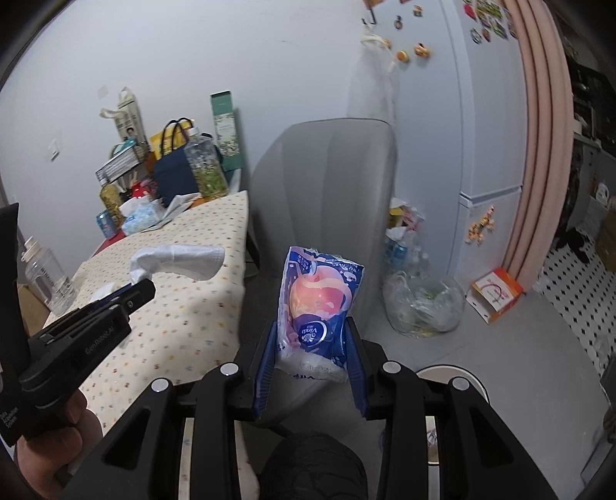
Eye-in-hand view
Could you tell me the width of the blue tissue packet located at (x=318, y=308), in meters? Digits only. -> 0.036
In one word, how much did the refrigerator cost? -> Unknown
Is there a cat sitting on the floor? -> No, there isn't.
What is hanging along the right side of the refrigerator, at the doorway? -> It is a pinkish-beige curtain.
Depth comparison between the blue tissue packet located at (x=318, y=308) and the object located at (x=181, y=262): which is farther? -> object located at (x=181, y=262)
